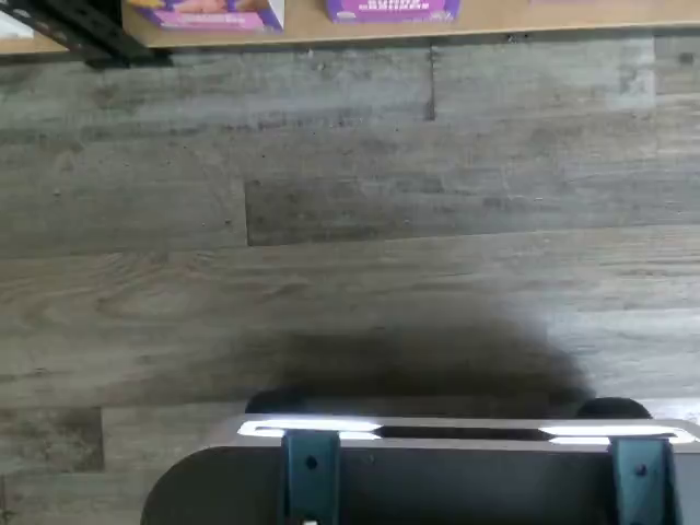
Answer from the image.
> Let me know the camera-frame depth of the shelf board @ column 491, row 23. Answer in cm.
73.2 cm
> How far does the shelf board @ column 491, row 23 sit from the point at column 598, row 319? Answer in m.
0.371 m
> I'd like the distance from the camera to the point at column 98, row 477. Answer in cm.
84.8 cm
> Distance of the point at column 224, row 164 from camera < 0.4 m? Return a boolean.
False
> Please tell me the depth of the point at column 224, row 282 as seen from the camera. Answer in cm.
83.1 cm
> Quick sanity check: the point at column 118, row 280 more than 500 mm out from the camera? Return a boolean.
True
